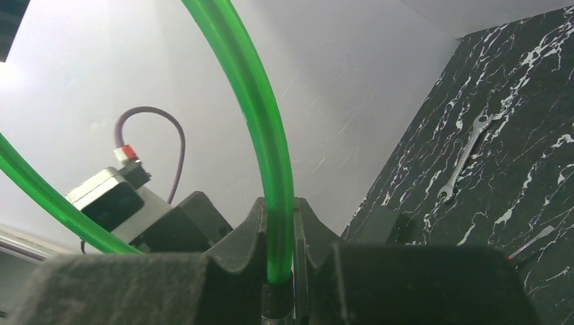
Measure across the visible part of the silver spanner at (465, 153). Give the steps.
True span ≈ 16.3 cm
Endpoints: (445, 193), (486, 115)
Apparent span = √((486 − 445)² + (193 − 115)²) = 88 px
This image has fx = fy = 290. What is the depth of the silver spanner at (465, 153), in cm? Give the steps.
Depth = focal length × true span / apparent span = 290 × 16.3 / 88 = 53.7 cm
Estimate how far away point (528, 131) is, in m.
0.443
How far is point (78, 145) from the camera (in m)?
0.751
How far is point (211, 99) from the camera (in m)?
0.756
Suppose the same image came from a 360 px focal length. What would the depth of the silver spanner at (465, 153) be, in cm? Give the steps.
Depth = focal length × true span / apparent span = 360 × 16.3 / 88 = 66.7 cm
